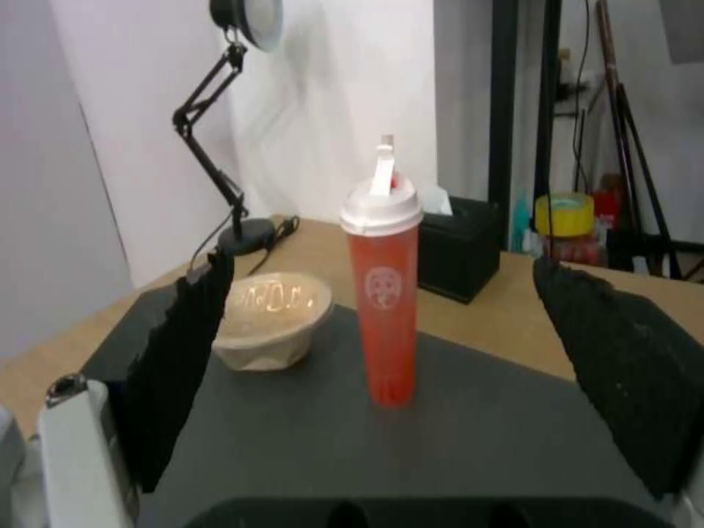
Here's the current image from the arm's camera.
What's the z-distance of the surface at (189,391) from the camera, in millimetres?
92 millimetres
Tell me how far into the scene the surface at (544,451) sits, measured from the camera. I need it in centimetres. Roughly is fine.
35 centimetres
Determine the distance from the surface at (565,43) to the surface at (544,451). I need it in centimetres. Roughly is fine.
261 centimetres
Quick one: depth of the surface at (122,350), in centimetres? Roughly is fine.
8 centimetres
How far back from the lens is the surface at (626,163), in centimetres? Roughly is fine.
207 centimetres
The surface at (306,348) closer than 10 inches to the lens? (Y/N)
N
